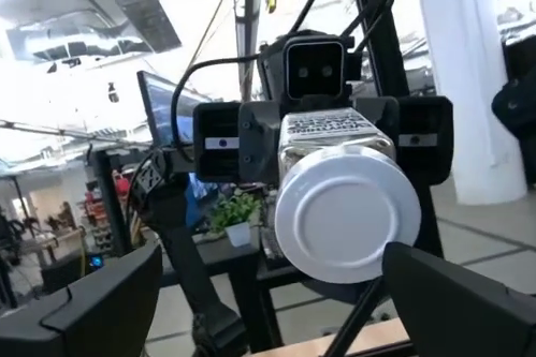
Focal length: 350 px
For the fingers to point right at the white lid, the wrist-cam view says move up.
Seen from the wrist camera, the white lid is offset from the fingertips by 2.1 cm right.
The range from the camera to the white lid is 10.3 cm.
